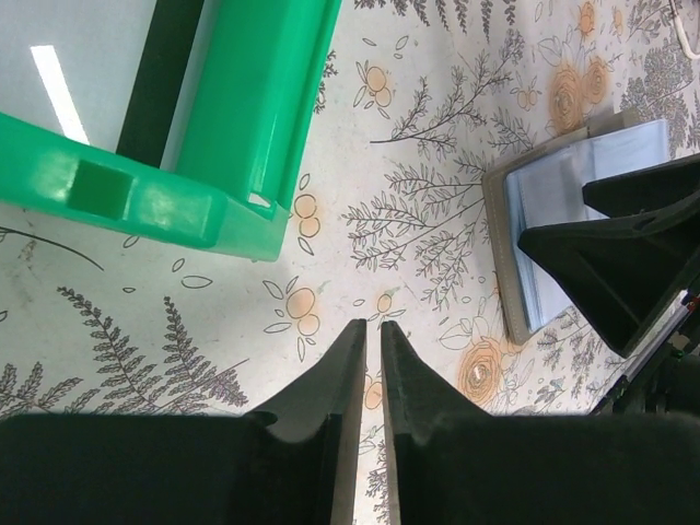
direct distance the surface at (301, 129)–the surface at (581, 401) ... 12.3 inches
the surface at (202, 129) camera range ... 5.3 inches
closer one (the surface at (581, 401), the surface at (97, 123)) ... The surface at (97, 123)
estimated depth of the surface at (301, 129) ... 5.3 inches
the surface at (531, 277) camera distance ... 10.7 inches
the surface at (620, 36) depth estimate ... 12.3 inches
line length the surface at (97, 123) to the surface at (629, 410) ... 16.9 inches
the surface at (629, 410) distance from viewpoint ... 15.0 inches
